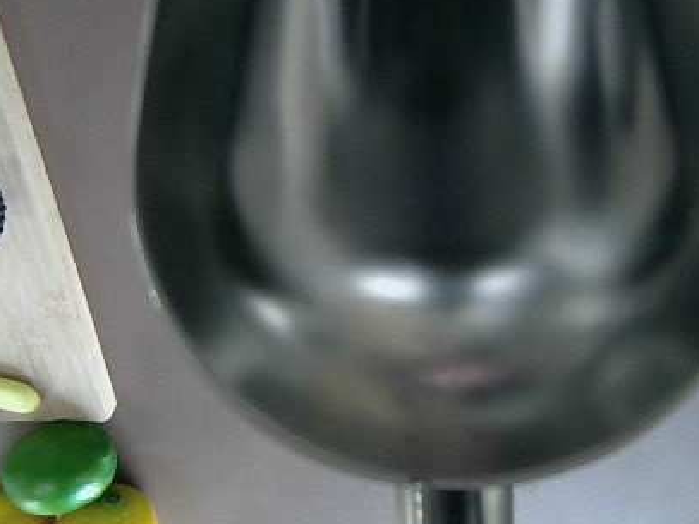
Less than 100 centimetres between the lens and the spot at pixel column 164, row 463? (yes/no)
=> Yes
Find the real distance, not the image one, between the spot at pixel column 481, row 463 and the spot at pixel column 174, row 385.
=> Around 361 millimetres, point to point.
